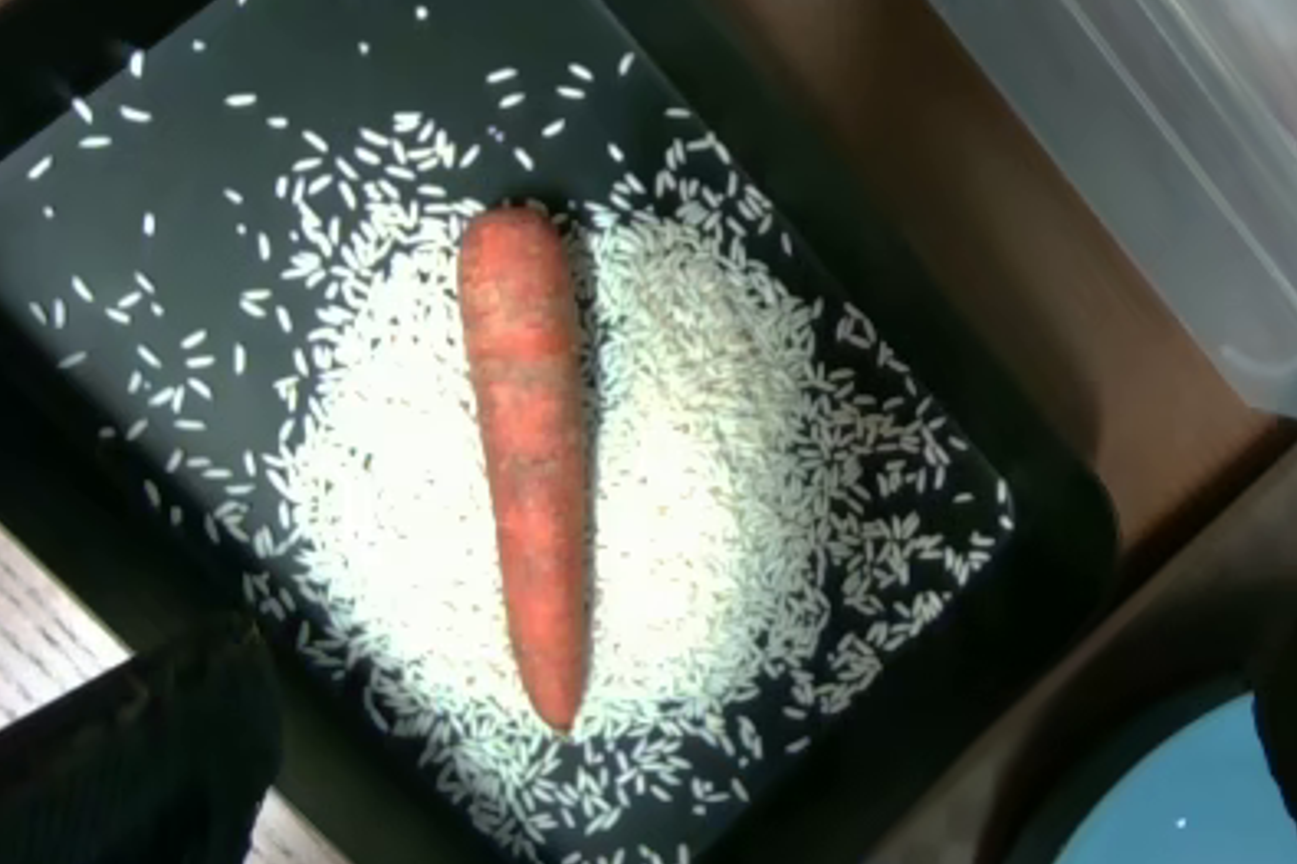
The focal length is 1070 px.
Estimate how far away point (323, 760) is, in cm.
25.8
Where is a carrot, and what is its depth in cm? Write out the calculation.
Pixel: (513, 271)
Opposite edges: (505, 207), (570, 726)
Apparent size = √((570 - 505)² + (726 - 207)²) = 523 px
True size ≈ 13.0 cm
Distance = focal length · true size / apparent size = 1070 · 13.0 / 523 = 26.6 cm
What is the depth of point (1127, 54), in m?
0.238
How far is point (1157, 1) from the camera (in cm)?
21.7
